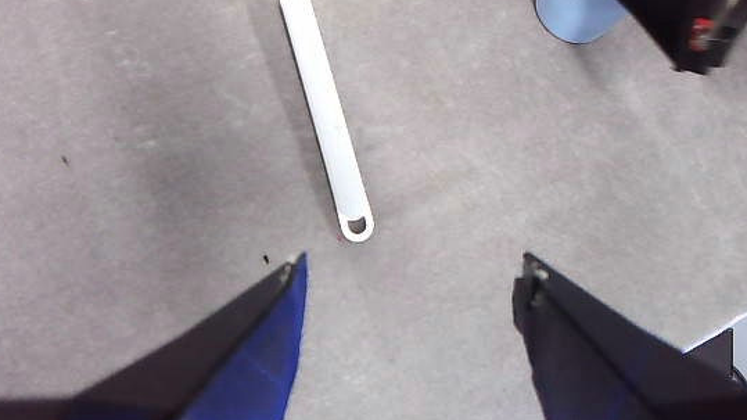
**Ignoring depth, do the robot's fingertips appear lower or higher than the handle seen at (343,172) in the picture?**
Lower.

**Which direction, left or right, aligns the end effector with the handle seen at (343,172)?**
Left.

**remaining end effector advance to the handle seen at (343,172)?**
0.237 m.

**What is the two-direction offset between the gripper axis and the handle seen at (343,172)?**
Left 0.043 m, down 0.072 m.

